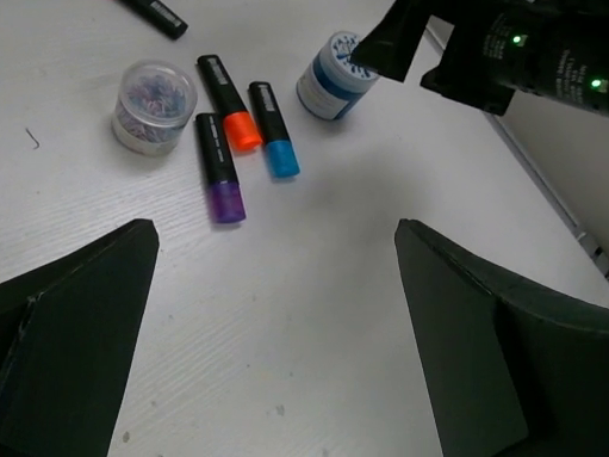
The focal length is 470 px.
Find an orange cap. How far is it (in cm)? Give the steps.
Position in the image: (240, 128)
Edges: (234, 114), (250, 151)
Apparent size = sqrt((250 - 234)**2 + (151 - 114)**2) = 40 px
Actual size ~ 3.8 cm
Depth = focal length * actual size / apparent size = 470 * 3.8 / 40 = 44.6 cm
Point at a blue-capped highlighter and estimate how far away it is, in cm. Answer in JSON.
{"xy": [283, 161], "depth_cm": 43.4}
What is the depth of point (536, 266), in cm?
54.9
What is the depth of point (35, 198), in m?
0.335
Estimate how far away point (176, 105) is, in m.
0.368
